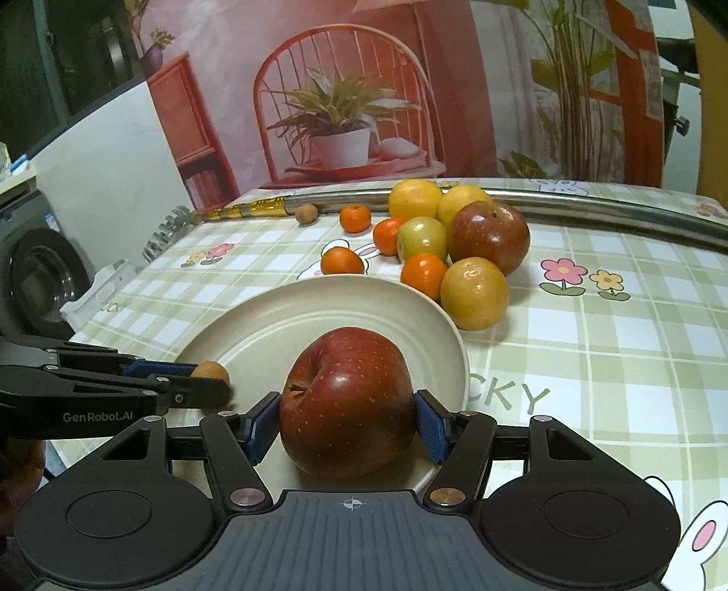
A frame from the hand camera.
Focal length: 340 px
From where the picture was taken, the spot at pixel (x=481, y=458) is about 71 mm away.
The nearer to the camera, of the large red apple at (x=347, y=400) and the spot at pixel (x=619, y=323), is the large red apple at (x=347, y=400).
The large red apple at (x=347, y=400) lies at a distance from the spot at pixel (x=619, y=323) of about 215 mm.
Comparing the spot at pixel (x=281, y=361) and the spot at pixel (x=120, y=141), the more distant object is the spot at pixel (x=120, y=141).
The nearer to the camera, of the spot at pixel (x=441, y=102) and the spot at pixel (x=437, y=340), is the spot at pixel (x=437, y=340).
The camera sees the spot at pixel (x=74, y=279) at a depth of 1121 mm.
